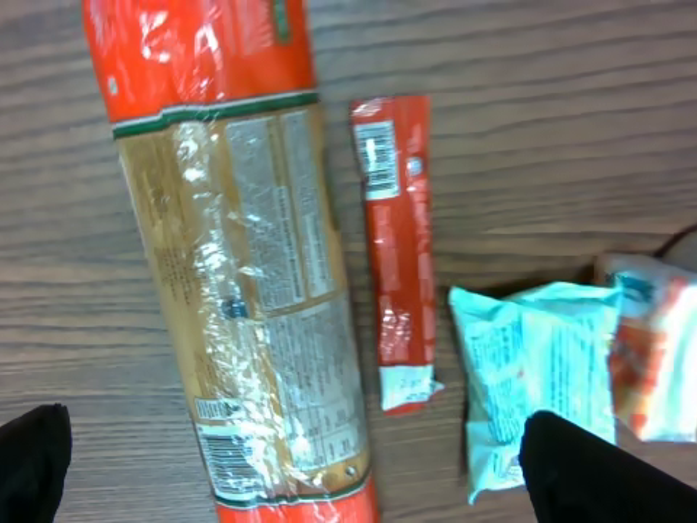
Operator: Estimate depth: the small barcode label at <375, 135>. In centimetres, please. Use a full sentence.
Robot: The small barcode label at <375, 135> has a depth from the camera of 20 cm.
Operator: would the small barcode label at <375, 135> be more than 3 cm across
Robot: No.
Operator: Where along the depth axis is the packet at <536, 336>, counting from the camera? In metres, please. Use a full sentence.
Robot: The camera sees the packet at <536, 336> at a depth of 0.21 m.
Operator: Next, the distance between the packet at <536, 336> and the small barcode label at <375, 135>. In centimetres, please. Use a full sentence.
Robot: A string stretched from the packet at <536, 336> to the small barcode label at <375, 135> would measure 12 cm.
